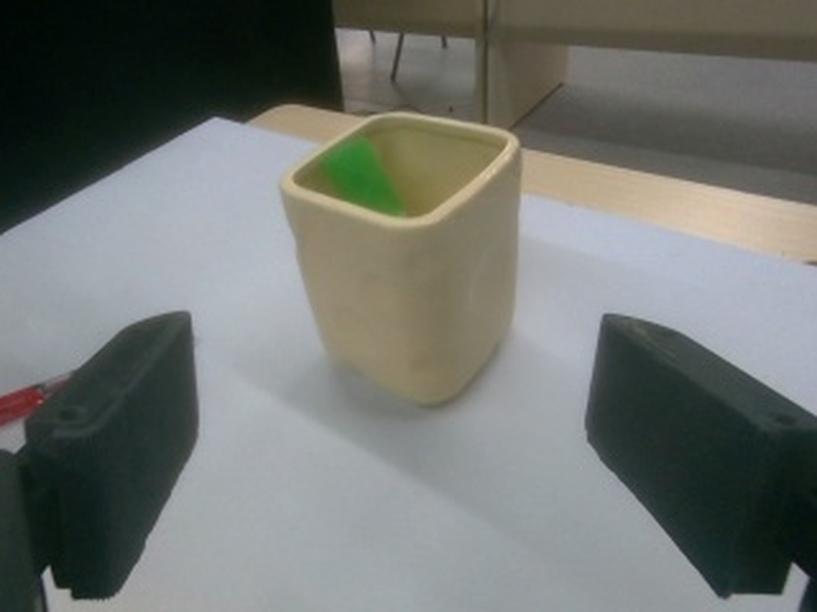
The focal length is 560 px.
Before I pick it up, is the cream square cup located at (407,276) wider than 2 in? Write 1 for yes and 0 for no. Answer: 1
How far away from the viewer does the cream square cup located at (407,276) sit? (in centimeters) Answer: 21.2
